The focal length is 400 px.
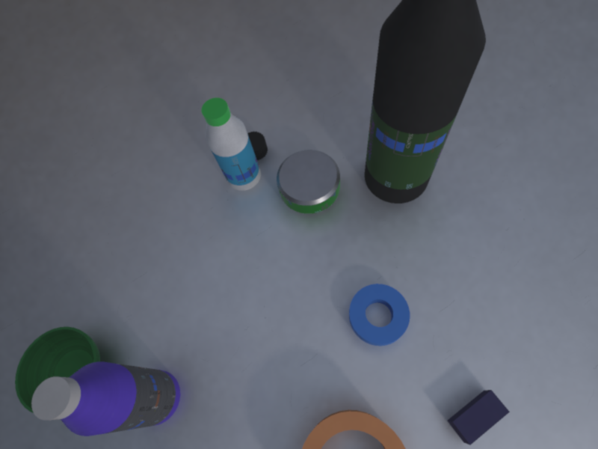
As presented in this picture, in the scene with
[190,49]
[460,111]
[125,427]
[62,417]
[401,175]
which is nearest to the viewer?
[62,417]

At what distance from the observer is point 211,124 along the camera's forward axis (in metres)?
0.444

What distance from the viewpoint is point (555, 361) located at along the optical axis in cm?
43.9

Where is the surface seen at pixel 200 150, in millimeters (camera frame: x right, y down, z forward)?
(-149, -112, 598)

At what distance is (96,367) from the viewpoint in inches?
13.68

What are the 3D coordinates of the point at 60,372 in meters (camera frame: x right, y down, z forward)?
(-0.292, 0.180, 0.483)

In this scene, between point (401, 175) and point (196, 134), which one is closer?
point (401, 175)

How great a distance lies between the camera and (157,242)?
1.786ft

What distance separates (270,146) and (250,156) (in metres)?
0.085

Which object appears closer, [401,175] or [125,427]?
[125,427]

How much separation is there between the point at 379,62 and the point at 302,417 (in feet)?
1.236

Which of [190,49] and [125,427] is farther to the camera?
[190,49]

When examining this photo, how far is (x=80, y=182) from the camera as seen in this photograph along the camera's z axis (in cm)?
59.6

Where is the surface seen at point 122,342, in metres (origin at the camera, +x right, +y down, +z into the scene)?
(-0.221, 0.147, 0.494)

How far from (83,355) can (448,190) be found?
51.4 centimetres

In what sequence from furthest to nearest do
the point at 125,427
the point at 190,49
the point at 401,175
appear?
1. the point at 190,49
2. the point at 401,175
3. the point at 125,427

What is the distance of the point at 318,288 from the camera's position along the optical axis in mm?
497

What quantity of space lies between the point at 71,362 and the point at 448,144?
574 millimetres

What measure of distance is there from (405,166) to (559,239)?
0.740 ft

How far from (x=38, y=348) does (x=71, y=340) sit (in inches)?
1.36

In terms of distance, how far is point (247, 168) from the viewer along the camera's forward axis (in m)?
0.521

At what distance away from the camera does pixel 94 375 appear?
33.4 centimetres

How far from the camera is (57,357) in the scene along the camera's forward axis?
487 mm
